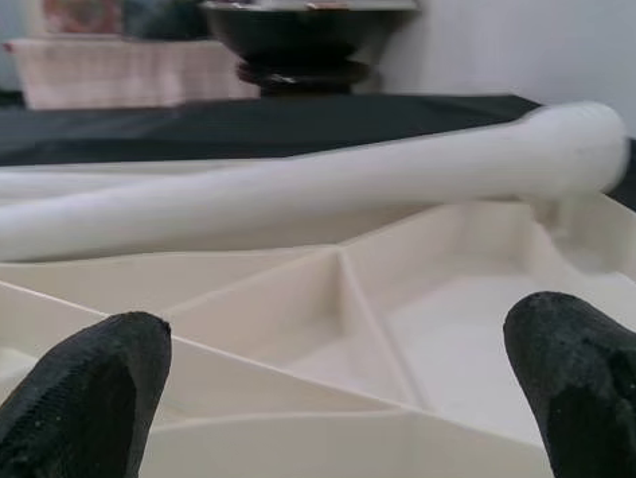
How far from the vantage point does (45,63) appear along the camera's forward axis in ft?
3.757

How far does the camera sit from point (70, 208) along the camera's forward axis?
0.256m

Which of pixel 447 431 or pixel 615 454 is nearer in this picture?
pixel 615 454

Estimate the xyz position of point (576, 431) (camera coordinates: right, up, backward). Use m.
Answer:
(0.036, -0.027, -0.076)

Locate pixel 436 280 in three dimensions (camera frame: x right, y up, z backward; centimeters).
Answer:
(5.3, -1.9, -24.9)

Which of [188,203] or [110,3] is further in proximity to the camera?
[110,3]

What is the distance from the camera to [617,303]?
0.241 meters

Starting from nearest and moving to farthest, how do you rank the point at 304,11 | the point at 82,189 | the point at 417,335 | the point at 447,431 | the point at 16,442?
the point at 16,442, the point at 447,431, the point at 417,335, the point at 82,189, the point at 304,11

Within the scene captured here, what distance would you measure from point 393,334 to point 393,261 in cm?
4.9

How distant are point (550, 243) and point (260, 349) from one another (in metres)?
0.163

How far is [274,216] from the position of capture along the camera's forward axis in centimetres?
27.2

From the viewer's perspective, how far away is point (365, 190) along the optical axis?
28.2cm

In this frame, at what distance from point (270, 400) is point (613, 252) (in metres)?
0.197

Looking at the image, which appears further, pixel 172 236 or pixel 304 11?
pixel 304 11

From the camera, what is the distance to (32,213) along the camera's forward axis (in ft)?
0.830

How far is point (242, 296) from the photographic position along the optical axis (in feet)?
0.721

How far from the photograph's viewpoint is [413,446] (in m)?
0.153

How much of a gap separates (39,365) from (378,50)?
1078mm

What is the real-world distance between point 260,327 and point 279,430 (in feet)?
0.216

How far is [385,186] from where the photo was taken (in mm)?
284

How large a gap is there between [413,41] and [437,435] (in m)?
0.918

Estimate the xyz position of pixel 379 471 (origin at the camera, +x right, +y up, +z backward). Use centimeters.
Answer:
(1.7, -6.5, -15.1)

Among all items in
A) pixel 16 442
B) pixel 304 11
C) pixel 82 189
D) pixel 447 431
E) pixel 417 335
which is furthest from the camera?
pixel 304 11
